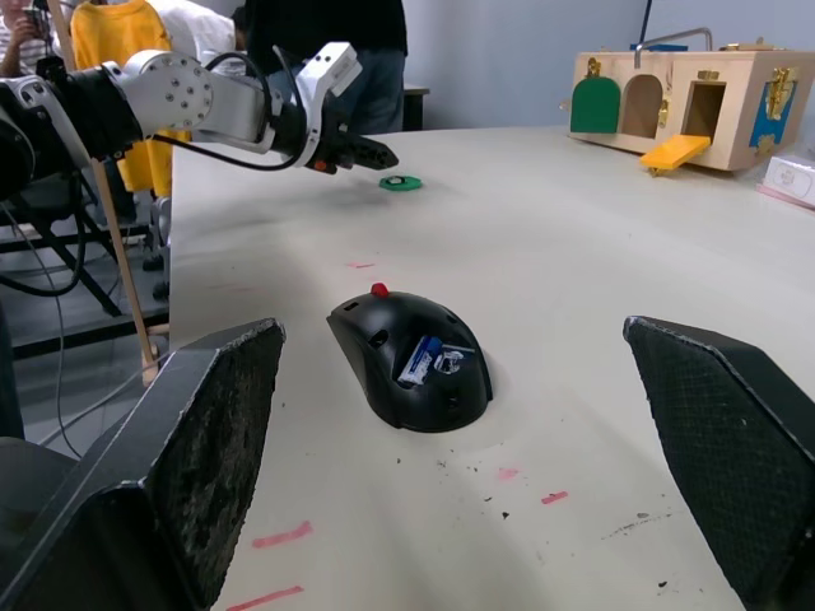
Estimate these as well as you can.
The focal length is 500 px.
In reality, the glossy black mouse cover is 59 mm wide.
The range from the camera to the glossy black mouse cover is 242 mm.
